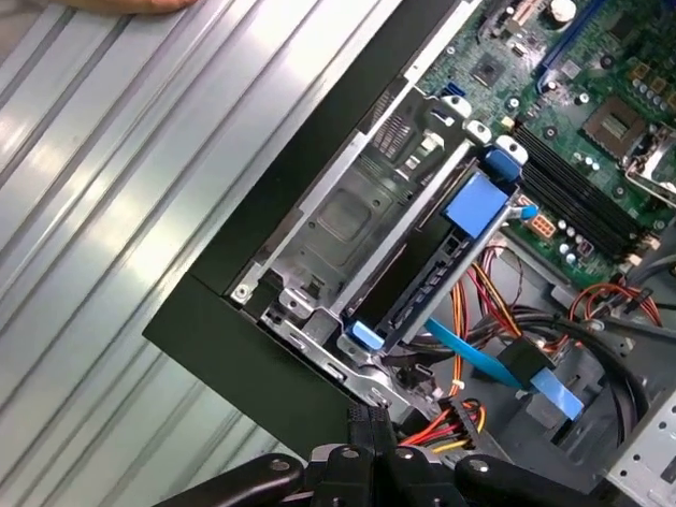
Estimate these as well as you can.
- Say how much deeper point (x=617, y=273) sits than point (x=613, y=358). Reply in plain English.
- I'd say 0.072 m.
- What distance separates point (x=145, y=286) from the camera? Reply in plain English.
- Depth: 0.361 m.
- what is distance between point (x=517, y=357) and point (x=613, y=358)
Reply in plain English.
- My estimate is 0.164 m.
- How far does point (x=517, y=357) lie from the point of view of this shot? Reply in plain English.
- 0.156 m, roughly.
- What's the depth of point (x=260, y=435) in this frame? Reply in plain English.
- Around 0.362 m.
- How far back from the lens is point (x=173, y=129)? Reply in plain English.
- It's 0.359 m away.
- Tell me the distance from the camera to point (x=161, y=148). Reply in plain English.
- Around 0.359 m.
